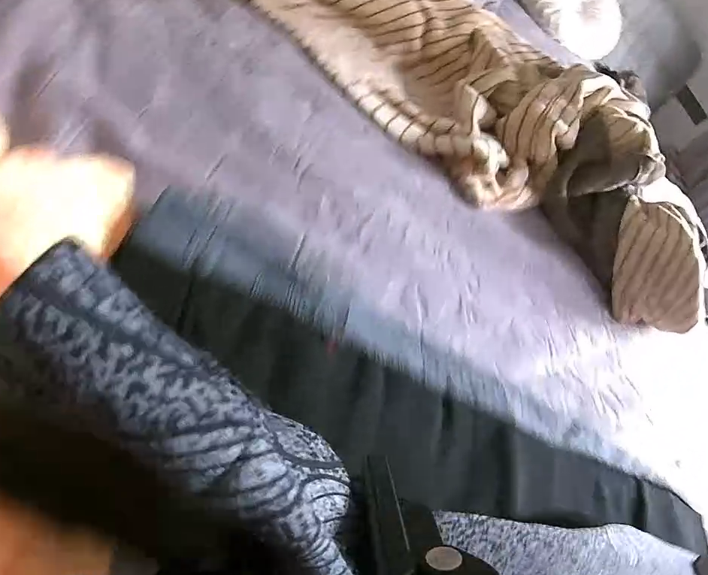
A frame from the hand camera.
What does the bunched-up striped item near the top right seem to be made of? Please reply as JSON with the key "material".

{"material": "fabric"}

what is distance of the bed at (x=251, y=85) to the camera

412 mm

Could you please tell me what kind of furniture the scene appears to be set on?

A bed

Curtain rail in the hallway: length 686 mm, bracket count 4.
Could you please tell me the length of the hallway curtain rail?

686 mm

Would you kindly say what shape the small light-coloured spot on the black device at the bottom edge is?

Round

